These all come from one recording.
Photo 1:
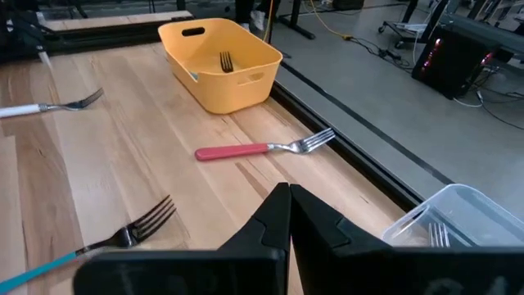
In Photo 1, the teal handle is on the left.
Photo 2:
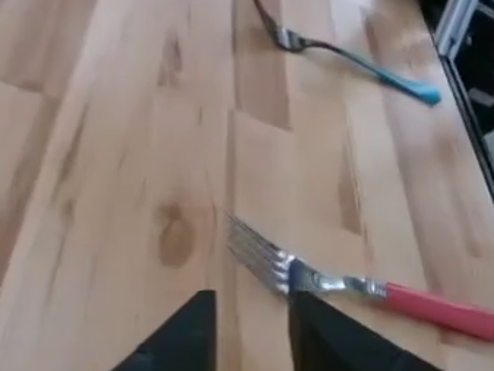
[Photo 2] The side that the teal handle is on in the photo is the right.
